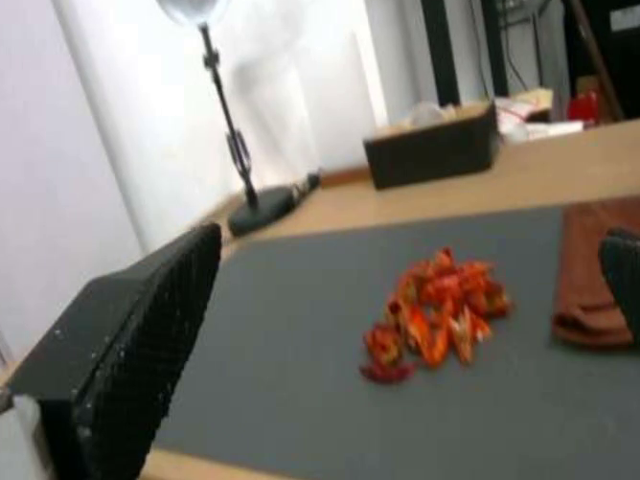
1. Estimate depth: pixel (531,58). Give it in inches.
64.9 inches
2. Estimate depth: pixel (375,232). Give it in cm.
75.1 centimetres
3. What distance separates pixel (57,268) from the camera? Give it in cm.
124.7 centimetres
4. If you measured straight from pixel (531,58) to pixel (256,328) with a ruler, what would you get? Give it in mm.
1459 millimetres
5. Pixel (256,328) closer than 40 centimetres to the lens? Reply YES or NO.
NO
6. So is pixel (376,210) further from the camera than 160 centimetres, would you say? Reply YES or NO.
NO
